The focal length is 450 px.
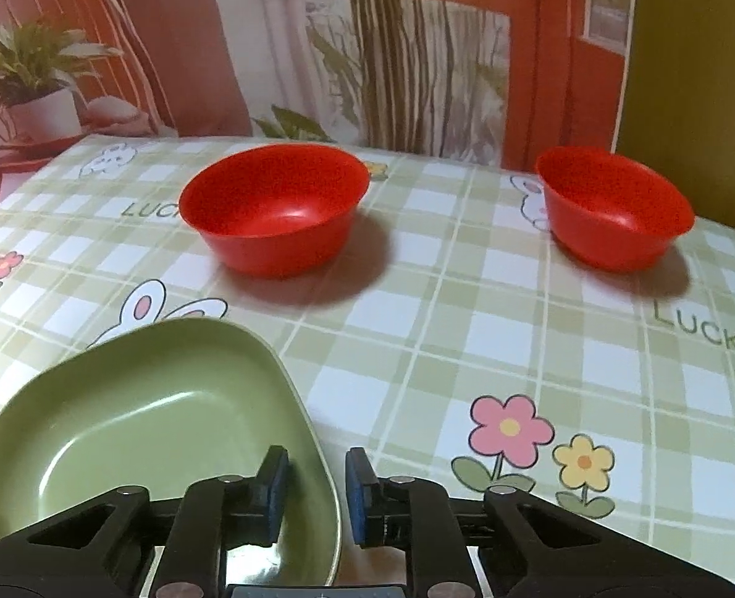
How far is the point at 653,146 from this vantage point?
365 millimetres

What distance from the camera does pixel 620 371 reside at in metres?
0.225

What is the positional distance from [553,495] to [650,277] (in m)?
0.187

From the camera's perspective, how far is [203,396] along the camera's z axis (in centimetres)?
18.9

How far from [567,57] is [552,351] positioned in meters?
0.279

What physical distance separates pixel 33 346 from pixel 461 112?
42.9cm

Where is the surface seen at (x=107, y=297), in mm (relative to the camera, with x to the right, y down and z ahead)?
(-184, -4, 290)

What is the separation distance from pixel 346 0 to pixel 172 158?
244mm

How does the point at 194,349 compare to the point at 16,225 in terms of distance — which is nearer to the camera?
the point at 194,349

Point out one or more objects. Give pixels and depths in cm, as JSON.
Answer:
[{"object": "big bowl", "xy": [277, 216], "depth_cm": 33.0}, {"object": "green plate", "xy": [153, 432], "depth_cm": 17.8}]

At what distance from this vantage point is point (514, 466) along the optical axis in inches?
7.53

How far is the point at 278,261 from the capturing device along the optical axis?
0.863ft

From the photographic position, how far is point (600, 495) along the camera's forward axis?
0.176 metres

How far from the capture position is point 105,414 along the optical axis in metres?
0.181

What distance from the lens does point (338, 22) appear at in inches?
15.38

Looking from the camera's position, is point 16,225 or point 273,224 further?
point 16,225

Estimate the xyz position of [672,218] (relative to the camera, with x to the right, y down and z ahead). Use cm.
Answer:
(22.1, -6.3, 27.4)

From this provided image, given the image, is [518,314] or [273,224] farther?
[273,224]
